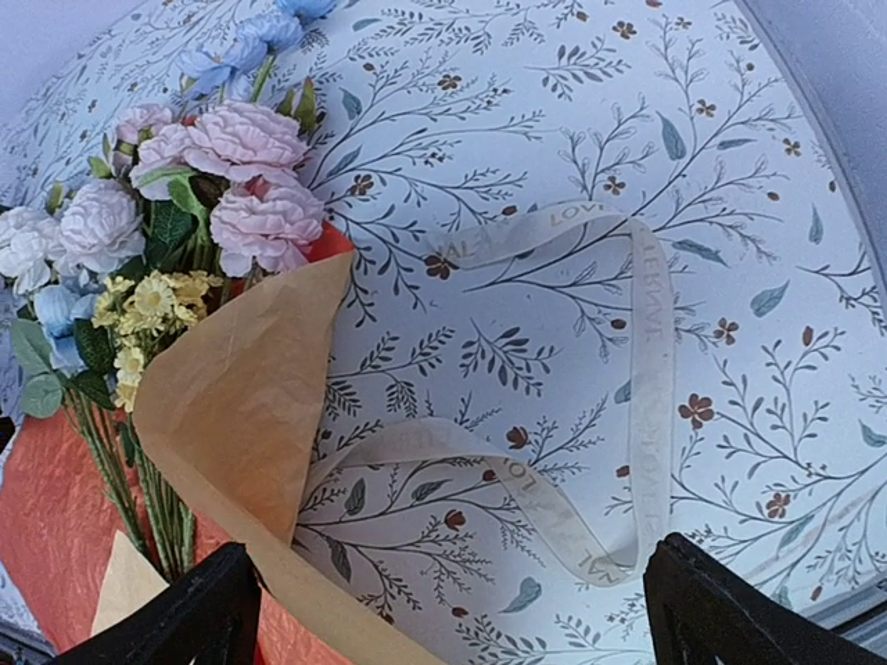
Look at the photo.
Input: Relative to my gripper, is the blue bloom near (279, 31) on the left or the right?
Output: Left!
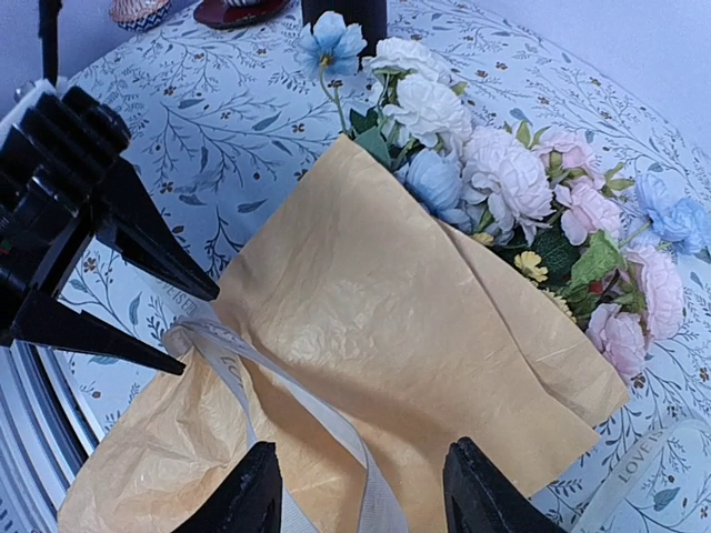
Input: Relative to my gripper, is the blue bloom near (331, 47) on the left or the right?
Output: Left!
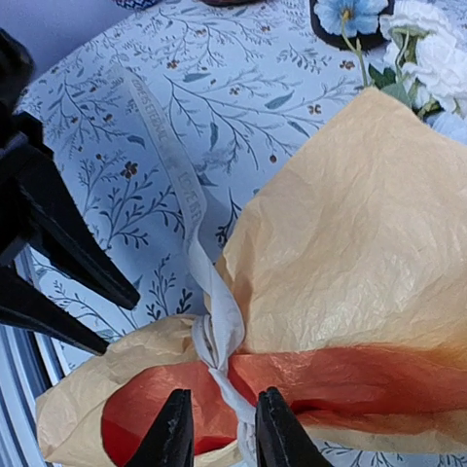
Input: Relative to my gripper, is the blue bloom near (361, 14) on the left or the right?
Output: Right!
